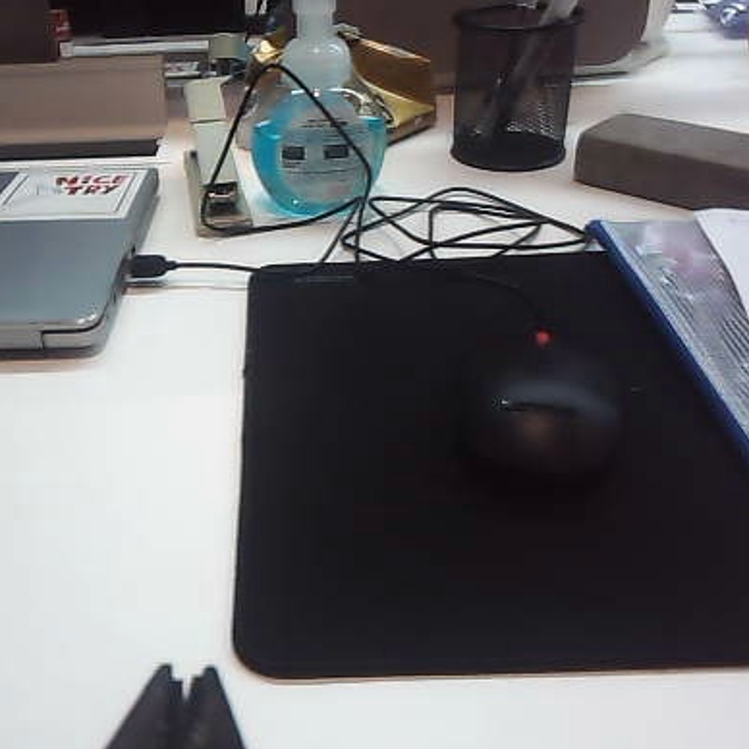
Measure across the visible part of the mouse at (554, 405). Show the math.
True size ≈ 5.7 cm
Endpoints: (466, 405), (620, 405)
Size in pixels = 620 - 466 = 154 px
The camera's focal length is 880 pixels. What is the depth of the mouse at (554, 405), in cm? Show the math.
Depth = focal length × true size / size in pixels = 880 × 5.7 / 154 = 32.6 cm
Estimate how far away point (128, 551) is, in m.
0.32
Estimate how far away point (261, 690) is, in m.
0.27
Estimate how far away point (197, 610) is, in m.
0.29
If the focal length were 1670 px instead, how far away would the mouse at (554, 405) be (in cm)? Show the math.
Depth = focal length × true size / size in pixels = 1670 × 5.7 / 154 = 61.8 cm
